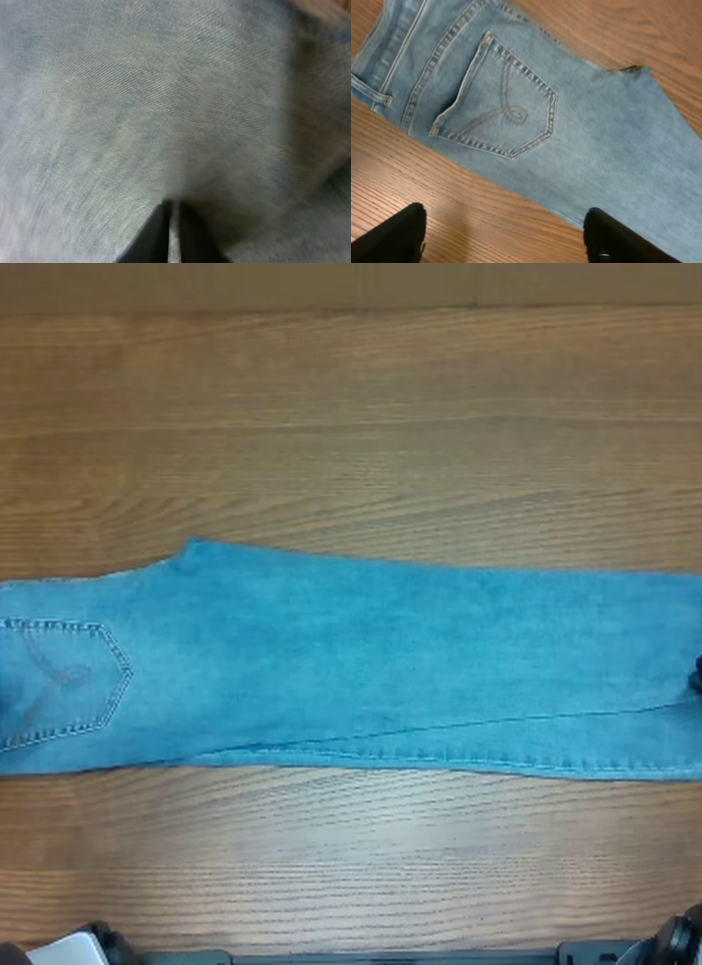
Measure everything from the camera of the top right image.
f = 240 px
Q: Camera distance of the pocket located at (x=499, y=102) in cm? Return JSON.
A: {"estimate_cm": 32.1}
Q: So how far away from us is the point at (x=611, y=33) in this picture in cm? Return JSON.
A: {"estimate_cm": 33.6}
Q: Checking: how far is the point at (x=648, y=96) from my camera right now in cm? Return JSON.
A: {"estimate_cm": 37.0}
